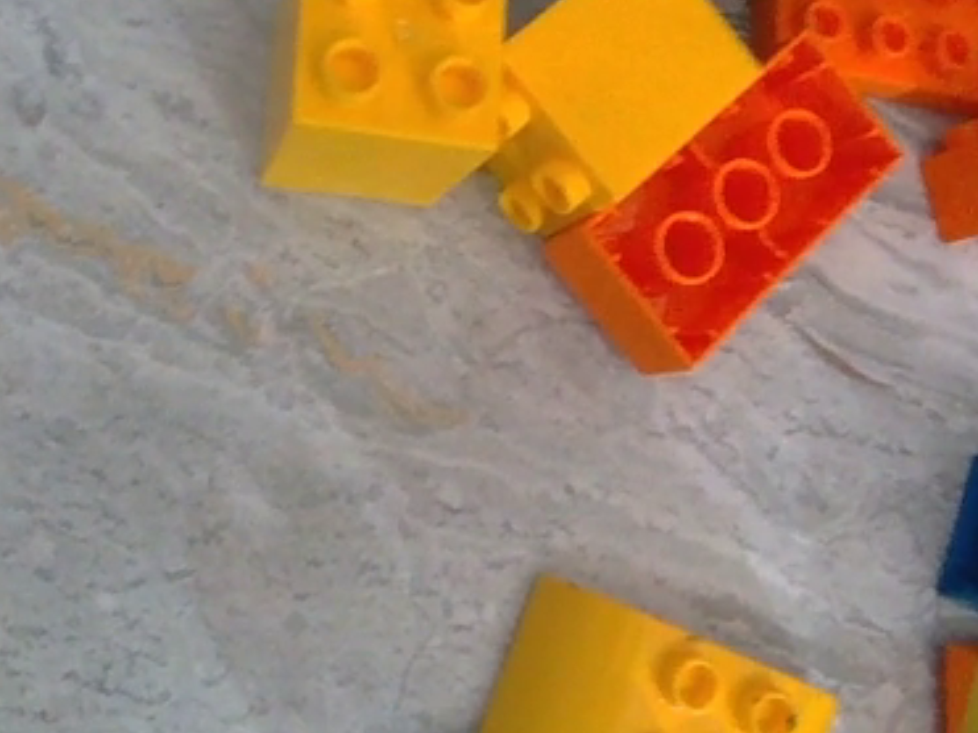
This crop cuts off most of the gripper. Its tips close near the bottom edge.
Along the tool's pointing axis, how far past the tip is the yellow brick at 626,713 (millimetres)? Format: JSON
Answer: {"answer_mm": 59}
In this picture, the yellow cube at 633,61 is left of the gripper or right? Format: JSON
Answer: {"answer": "right"}
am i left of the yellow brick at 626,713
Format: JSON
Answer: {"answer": true}
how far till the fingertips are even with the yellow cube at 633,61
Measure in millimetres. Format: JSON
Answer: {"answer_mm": 106}
